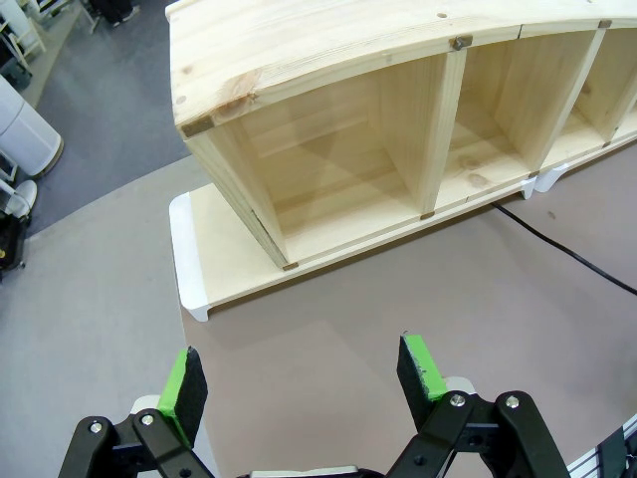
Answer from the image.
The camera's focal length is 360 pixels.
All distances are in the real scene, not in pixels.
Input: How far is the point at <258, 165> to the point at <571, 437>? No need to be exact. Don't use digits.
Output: Twenty-four inches.
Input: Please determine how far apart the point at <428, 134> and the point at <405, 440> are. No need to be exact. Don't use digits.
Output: Fifteen inches.
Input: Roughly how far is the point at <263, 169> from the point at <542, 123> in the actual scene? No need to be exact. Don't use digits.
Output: Sixteen inches.
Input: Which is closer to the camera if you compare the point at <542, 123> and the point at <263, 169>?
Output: The point at <542, 123>.
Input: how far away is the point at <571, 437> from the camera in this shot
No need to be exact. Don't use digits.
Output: Fourteen inches.
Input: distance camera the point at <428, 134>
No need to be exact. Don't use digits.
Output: Thirteen inches.
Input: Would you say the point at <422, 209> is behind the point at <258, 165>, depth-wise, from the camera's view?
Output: No.
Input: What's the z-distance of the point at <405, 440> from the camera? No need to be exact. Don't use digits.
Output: Sixteen inches.
